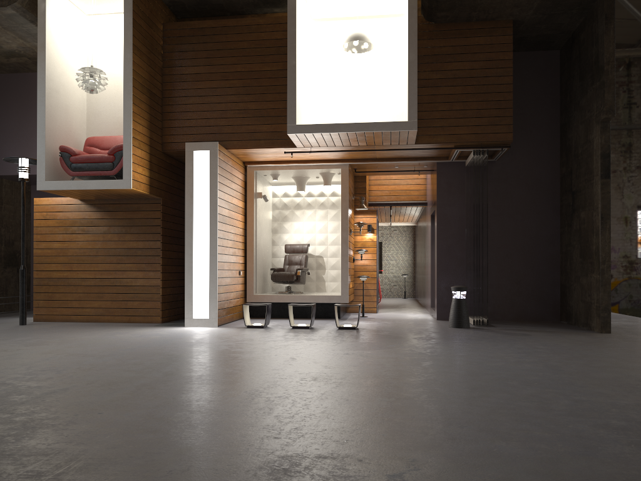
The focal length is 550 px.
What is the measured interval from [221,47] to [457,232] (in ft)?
17.9

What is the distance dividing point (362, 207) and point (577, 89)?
4.55 metres

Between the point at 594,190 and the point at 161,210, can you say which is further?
the point at 161,210

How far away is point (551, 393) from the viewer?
13.8 feet

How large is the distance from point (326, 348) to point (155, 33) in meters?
6.50

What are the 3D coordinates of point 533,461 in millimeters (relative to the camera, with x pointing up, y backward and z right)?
(-937, -2685, 1032)

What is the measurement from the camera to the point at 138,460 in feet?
8.84

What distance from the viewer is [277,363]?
5558 mm

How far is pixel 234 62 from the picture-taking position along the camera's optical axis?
9.70 meters

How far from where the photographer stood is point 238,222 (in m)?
10.5

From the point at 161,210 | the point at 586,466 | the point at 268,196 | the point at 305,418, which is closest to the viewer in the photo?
the point at 586,466

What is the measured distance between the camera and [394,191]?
44.9 feet

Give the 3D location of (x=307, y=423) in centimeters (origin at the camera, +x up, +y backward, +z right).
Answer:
(-94, -337, -8)

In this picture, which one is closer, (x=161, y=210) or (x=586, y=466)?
(x=586, y=466)

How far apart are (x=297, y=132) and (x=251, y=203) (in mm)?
2666

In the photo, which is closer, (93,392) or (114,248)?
(93,392)

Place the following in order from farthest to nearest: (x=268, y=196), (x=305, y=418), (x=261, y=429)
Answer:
1. (x=268, y=196)
2. (x=305, y=418)
3. (x=261, y=429)

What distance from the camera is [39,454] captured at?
2.79 metres

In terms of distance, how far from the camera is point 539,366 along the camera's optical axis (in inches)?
212

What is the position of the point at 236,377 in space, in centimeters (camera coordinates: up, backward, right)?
(-95, -480, -72)

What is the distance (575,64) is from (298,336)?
6.64 meters

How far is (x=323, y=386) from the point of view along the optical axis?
444cm

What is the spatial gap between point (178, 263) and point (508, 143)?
6339 millimetres
